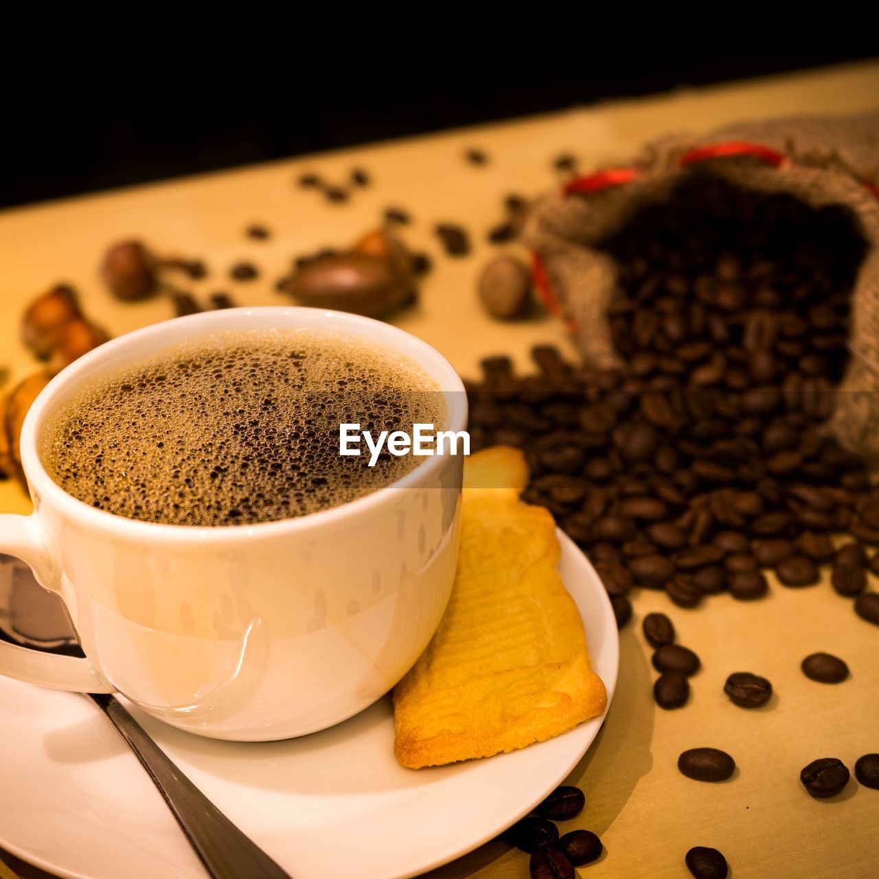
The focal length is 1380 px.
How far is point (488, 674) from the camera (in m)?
0.262
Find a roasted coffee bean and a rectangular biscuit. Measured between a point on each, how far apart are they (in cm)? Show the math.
Roasted coffee bean: at (706, 763), depth: about 27.2 cm
Rectangular biscuit: at (499, 634), depth: about 27.0 cm
Offset in the image plane: about 4.8 cm
Depth offset = 27.2 - 27.0 = 0.2 cm
Straight-line distance = sqrt(offset in the image plane^2 + depth offset^2) = sqrt(4.8^2 + 0.2^2) = 4.8 cm
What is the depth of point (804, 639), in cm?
31.2
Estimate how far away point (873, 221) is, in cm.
36.8
